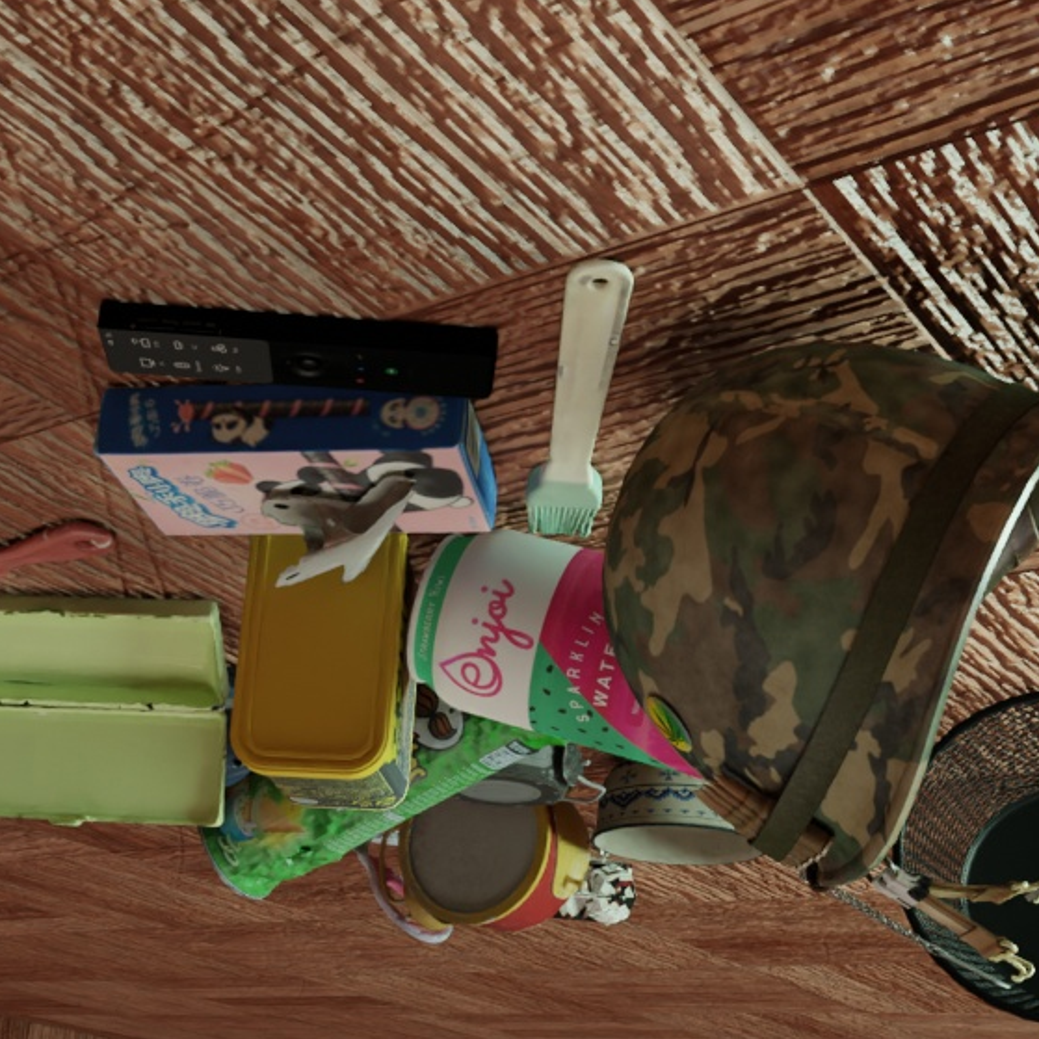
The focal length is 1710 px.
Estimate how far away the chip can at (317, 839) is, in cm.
95.7
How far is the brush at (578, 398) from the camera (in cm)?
68.1
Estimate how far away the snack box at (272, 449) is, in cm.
71.9
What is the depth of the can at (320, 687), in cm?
81.9
